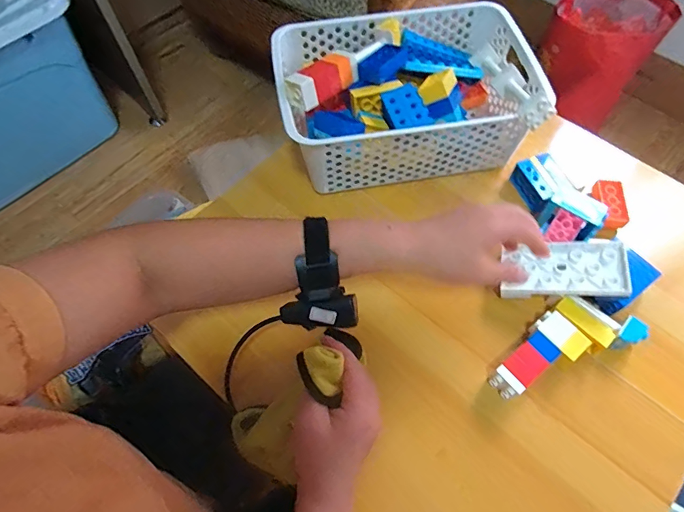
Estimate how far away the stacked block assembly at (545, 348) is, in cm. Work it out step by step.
Edges: (488, 383), (608, 316)
Actual size ≈ 14.5 cm
Apparent size = √((608 - 488)² + (383 - 316)²) = 137 px
Focal length ≈ 430 px
Distance = focal length × actual size / apparent size = 430 × 14.5 / 137 = 45.5 cm
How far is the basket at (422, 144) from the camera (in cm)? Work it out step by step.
Edges: (281, 121), (549, 82)
Actual size ≈ 34.9 cm
Apparent size = √((549 - 281)² + (121 - 82)²) = 271 px
Distance = focal length × actual size / apparent size = 430 × 34.9 / 271 = 55.4 cm
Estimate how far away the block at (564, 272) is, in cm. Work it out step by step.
Edges: (498, 286), (632, 285)
Actual size ≈ 14.9 cm
Apparent size = √((632 - 498)² + (286 - 285)²) = 134 px
Distance = focal length × actual size / apparent size = 430 × 14.9 / 134 = 47.8 cm
